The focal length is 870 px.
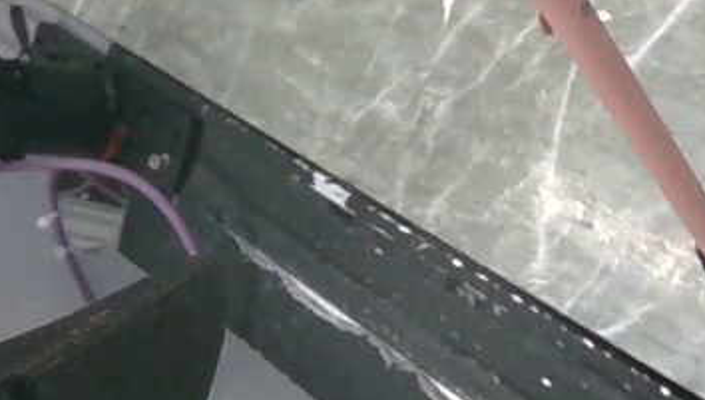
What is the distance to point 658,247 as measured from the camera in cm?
36.0

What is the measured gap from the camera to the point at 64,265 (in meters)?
0.685

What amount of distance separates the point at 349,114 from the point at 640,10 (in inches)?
7.07

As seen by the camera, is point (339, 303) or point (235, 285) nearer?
point (339, 303)

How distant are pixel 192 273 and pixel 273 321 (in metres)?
0.389

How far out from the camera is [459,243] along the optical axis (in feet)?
1.426

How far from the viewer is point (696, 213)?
0.295m

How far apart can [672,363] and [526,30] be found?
166 mm

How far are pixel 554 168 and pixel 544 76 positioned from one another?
1.70 inches

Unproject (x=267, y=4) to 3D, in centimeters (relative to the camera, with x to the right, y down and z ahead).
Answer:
(-4.8, -11.6, 52.7)

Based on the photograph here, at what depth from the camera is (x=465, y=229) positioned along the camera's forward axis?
0.432 meters

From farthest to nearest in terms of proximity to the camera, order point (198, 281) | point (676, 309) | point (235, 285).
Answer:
1. point (235, 285)
2. point (676, 309)
3. point (198, 281)

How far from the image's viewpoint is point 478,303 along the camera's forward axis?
0.426 meters

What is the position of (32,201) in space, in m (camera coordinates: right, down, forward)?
(-0.240, 0.000, 0.714)

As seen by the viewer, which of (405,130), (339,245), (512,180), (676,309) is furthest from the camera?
(339,245)

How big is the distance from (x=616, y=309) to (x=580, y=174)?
63 mm

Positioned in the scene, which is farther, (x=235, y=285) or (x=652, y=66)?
(x=235, y=285)

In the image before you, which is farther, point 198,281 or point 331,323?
point 331,323

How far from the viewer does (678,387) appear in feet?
1.176

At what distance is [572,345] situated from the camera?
0.390 m

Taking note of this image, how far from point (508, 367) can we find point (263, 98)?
22.3 cm

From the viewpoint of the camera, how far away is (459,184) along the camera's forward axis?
1.421ft

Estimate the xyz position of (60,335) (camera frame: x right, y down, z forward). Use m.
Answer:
(-0.034, 0.016, 0.111)
